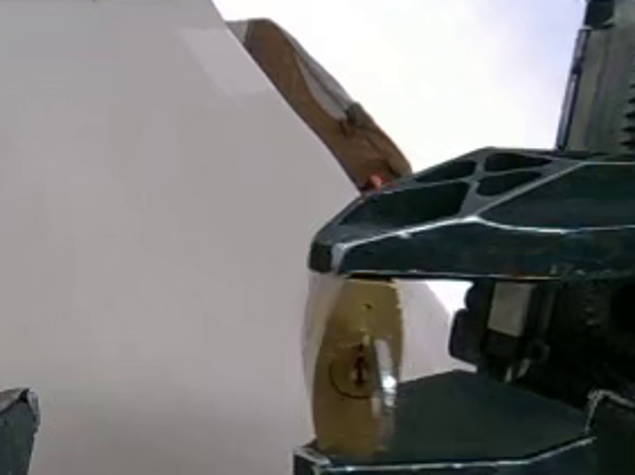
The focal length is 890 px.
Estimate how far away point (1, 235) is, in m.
0.323
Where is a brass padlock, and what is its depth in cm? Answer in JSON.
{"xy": [361, 372], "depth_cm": 11.3}
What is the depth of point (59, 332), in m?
0.317
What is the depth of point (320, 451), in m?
0.118
